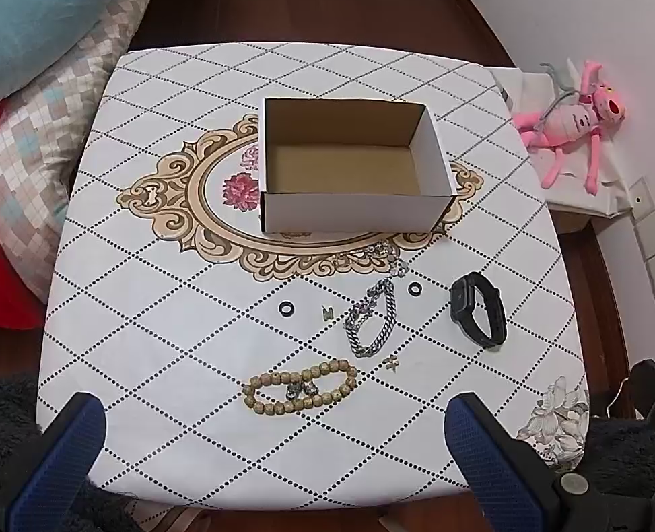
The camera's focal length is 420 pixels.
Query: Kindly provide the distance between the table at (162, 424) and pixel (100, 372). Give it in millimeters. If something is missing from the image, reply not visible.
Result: 77 mm.
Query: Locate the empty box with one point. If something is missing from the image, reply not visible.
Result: (354, 161)
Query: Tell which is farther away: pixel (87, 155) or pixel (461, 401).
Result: Pixel (87, 155).
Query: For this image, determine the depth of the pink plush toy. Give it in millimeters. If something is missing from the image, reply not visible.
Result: 825 mm.
